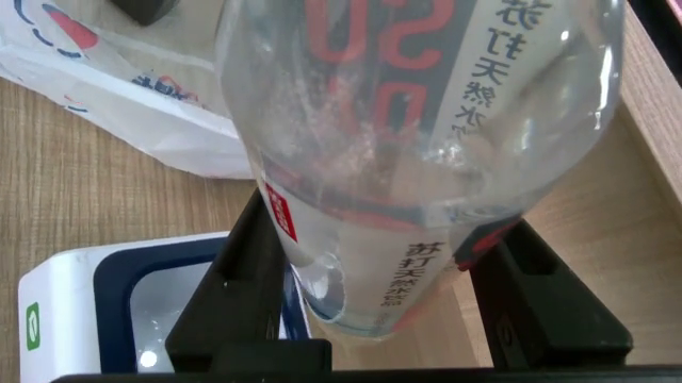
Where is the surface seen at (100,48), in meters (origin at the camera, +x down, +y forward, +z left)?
(-0.092, 0.223, 0.156)

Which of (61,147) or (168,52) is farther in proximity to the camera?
(168,52)

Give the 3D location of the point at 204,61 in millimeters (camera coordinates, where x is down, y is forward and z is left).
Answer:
(-107, 287, 113)

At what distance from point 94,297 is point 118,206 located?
8.5 centimetres

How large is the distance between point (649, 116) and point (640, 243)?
0.123 m

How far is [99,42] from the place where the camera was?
0.225m

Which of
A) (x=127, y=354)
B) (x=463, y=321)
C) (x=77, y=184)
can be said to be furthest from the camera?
(x=463, y=321)

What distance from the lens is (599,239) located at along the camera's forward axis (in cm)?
32.8

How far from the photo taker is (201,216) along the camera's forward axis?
0.235m

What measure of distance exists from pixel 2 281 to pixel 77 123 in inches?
3.54

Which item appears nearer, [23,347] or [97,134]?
[23,347]

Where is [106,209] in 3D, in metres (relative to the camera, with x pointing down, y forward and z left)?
(0.011, 0.189, 0.129)

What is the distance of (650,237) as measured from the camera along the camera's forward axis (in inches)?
11.06

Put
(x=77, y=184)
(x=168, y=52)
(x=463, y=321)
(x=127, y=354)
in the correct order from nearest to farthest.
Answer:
(x=127, y=354), (x=77, y=184), (x=168, y=52), (x=463, y=321)

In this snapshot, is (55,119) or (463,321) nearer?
(55,119)

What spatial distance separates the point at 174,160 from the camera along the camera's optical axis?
0.618ft

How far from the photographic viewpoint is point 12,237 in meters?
0.156

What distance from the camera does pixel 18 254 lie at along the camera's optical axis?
15.6 centimetres

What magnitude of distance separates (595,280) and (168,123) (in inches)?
15.53

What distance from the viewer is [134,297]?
0.139 meters

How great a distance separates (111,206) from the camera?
19.2cm

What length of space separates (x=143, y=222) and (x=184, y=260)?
7.0 centimetres

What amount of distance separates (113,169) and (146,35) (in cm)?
12.0
